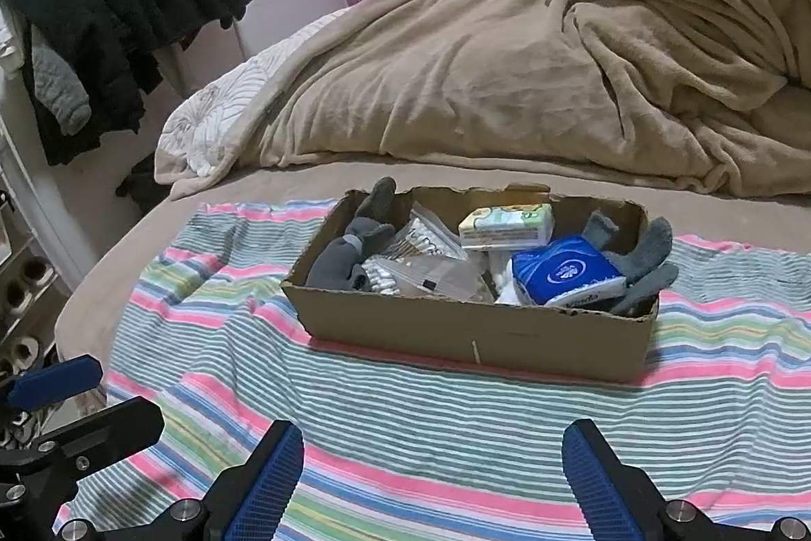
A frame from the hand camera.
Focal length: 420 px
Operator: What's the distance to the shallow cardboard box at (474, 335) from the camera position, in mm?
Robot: 268 mm
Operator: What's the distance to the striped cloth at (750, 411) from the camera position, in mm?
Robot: 207 mm
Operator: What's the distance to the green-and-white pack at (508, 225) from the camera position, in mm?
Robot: 291 mm
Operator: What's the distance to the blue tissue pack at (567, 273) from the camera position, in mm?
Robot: 241 mm
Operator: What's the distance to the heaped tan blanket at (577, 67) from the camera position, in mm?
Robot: 440 mm
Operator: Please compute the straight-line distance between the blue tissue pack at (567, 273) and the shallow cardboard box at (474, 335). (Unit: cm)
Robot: 7.0 cm
